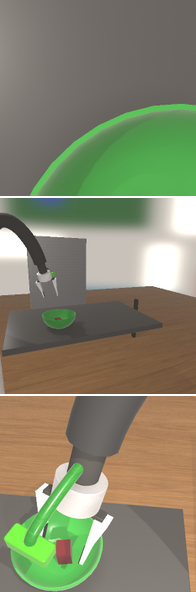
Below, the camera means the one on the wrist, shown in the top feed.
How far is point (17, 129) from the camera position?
0.26m

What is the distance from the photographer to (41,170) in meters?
0.26

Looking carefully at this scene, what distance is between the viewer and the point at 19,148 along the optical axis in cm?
25.8

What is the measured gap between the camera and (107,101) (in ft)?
0.86

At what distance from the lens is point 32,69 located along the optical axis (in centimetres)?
25.8

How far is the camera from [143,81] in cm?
26.4

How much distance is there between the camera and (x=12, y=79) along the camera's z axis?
25.7cm
